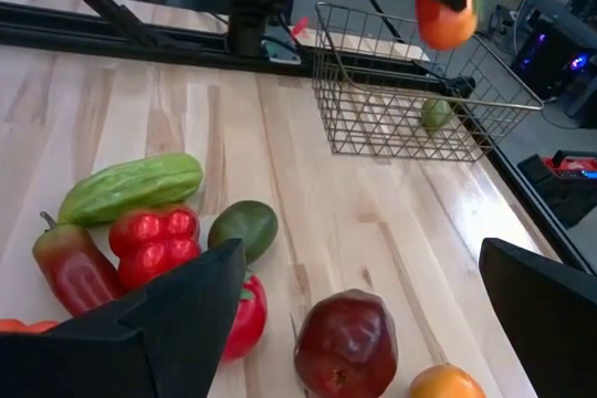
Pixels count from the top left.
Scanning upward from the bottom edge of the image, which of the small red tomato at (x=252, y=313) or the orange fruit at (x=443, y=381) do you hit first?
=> The orange fruit.
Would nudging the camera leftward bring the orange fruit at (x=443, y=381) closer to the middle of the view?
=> No.
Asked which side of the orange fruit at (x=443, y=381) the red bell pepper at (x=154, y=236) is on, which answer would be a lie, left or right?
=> Right.
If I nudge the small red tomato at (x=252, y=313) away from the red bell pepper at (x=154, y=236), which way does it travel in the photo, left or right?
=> Right.
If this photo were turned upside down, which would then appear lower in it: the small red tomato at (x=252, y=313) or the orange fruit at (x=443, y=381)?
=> The small red tomato.
